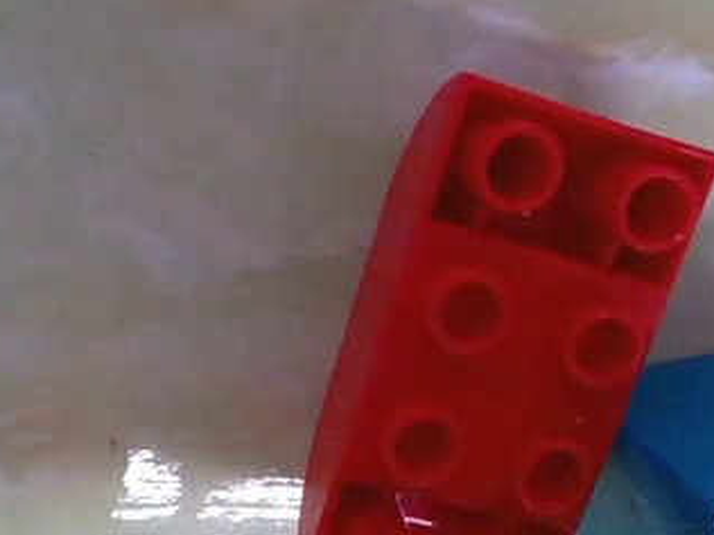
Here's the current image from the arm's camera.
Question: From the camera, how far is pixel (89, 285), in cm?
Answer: 11.1 centimeters

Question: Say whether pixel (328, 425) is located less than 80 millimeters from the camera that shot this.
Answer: nope

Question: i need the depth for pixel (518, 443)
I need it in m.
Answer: 0.103 meters

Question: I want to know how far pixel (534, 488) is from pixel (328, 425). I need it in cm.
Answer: 2.6 centimeters

